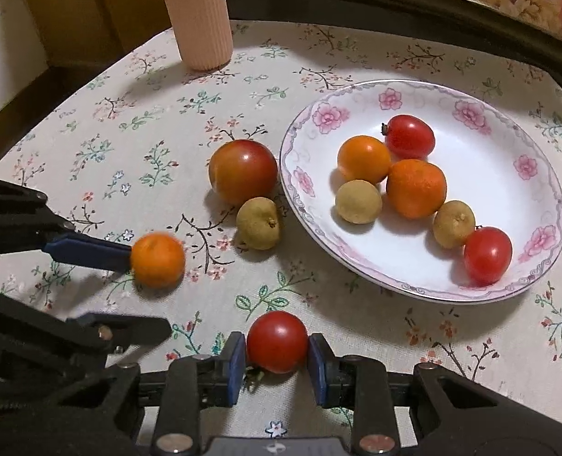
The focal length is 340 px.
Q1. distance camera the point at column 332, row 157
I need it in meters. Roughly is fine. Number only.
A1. 0.23

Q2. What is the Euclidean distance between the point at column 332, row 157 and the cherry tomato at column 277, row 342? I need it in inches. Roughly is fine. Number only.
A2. 6

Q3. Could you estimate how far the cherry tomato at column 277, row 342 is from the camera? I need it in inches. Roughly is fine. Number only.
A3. 5

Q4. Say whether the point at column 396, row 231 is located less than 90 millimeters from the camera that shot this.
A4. nope

